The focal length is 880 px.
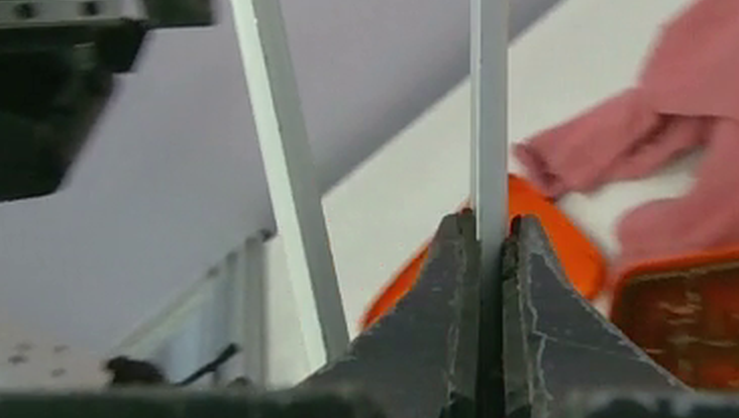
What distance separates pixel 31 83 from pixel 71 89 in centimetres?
1.7

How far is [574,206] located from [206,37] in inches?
16.37

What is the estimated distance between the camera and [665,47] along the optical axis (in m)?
0.62

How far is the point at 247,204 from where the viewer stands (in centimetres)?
99.9

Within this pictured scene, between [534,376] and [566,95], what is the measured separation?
0.69 metres

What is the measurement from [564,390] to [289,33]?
830 millimetres

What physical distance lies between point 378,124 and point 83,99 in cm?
53.9

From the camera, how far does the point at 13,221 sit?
979mm

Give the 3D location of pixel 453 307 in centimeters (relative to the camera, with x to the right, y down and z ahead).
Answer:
(1.0, 1.1, 10.2)

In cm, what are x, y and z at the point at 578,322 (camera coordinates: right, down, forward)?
(2.3, 1.2, 9.5)

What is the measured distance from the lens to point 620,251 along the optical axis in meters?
0.58

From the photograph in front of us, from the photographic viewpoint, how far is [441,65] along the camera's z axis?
91.6 centimetres

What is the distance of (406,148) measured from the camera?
0.89 metres

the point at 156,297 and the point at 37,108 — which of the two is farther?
the point at 156,297

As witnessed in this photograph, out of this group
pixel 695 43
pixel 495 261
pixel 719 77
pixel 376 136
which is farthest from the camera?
pixel 376 136

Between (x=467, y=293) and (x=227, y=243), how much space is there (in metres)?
0.94

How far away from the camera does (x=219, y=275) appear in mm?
1012

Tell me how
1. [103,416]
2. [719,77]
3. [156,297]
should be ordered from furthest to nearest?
[156,297] → [719,77] → [103,416]

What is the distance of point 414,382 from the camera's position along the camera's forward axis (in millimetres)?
81

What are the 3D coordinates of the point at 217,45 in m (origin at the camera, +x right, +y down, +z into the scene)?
(-0.146, -0.162, 0.878)

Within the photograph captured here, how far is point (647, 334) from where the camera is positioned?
0.49 meters

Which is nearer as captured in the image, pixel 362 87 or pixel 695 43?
pixel 695 43

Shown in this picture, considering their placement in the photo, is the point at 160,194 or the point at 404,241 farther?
the point at 160,194
